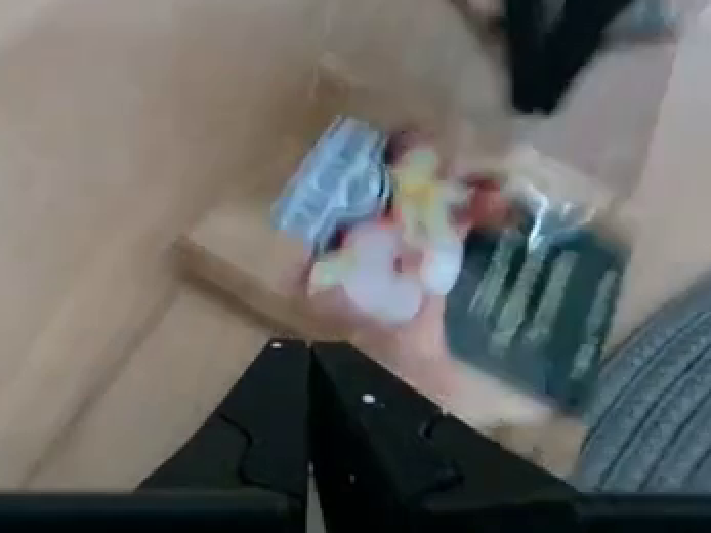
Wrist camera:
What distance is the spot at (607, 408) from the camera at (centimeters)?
12.1 cm
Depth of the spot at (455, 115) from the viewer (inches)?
6.2 in
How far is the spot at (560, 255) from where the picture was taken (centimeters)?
13.7 cm
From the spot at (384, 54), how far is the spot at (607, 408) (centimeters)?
9.3 cm
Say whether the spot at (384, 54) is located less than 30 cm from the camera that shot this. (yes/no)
yes
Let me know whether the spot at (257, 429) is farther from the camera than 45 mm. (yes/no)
yes
